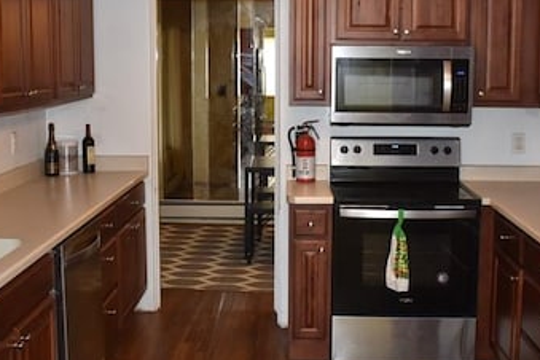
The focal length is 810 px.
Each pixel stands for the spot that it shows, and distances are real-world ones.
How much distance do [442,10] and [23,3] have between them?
7.01ft

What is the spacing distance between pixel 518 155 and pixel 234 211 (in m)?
3.82

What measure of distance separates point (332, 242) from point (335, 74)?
2.95 feet

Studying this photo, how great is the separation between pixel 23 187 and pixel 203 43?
3994 millimetres

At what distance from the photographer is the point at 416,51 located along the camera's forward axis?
430 centimetres

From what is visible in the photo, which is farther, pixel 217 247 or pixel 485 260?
pixel 217 247

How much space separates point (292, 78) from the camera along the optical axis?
14.4 ft

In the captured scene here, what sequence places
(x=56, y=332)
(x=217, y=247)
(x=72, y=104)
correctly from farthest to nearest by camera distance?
1. (x=217, y=247)
2. (x=72, y=104)
3. (x=56, y=332)

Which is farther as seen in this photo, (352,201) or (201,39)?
(201,39)

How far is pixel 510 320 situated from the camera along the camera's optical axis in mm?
3785

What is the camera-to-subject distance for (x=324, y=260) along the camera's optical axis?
421 centimetres

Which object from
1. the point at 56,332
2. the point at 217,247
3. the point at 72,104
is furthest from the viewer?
the point at 217,247

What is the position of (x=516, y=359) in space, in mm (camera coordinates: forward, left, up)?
(3708, -1112, -806)

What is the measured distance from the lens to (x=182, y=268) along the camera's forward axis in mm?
6277

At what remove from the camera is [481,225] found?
4157 millimetres

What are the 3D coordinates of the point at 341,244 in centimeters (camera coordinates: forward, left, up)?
(415, -36, -33)

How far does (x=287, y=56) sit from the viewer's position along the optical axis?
457 centimetres

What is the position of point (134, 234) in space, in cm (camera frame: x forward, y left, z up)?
(469, 78, -32)

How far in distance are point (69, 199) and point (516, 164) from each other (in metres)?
2.53

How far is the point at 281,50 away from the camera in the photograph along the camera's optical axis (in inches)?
183

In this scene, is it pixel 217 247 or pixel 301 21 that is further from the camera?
pixel 217 247

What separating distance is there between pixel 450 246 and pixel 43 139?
2.42 meters

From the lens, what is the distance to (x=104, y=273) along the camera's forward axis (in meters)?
3.99
